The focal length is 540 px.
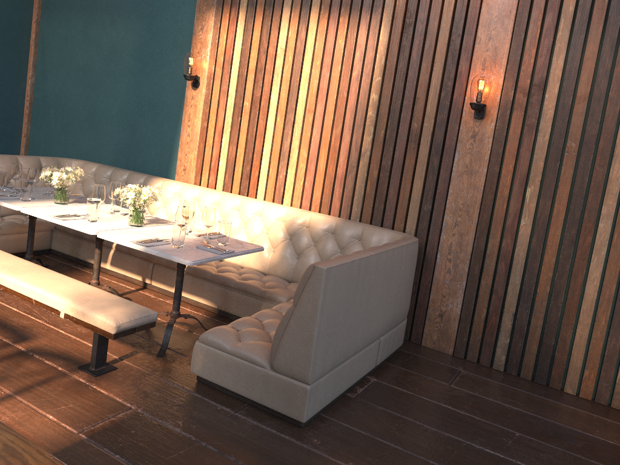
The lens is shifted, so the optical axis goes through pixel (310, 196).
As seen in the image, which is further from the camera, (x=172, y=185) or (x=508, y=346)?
(x=172, y=185)

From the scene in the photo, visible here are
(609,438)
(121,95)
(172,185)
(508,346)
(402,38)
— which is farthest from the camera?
(121,95)

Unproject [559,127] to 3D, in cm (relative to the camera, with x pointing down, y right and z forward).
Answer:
(-47, 171, 368)

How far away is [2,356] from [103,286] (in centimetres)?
104

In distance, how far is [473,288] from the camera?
3.99m

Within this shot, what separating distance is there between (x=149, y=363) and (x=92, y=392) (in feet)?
1.47

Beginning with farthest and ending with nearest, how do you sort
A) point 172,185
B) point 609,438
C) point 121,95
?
point 121,95, point 172,185, point 609,438

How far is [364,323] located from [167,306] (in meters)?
1.77

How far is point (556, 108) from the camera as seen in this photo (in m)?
3.74

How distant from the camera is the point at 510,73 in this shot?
382 centimetres

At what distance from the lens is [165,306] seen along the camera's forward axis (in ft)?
13.8

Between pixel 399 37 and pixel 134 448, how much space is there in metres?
3.35

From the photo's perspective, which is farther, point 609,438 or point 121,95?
point 121,95

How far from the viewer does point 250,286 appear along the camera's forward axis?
159 inches

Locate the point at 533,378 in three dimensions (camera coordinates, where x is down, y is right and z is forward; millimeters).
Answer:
(1312, 1610, 3855)

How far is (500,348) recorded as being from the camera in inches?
154

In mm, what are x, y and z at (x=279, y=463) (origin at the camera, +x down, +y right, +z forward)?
(1210, -138, 2427)

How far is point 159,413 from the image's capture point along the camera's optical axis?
8.80ft

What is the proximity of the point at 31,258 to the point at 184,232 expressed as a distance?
1886mm

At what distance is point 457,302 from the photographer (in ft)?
13.3

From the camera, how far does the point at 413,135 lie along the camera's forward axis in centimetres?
418

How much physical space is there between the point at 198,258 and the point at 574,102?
8.95 feet

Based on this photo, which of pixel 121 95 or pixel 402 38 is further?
pixel 121 95
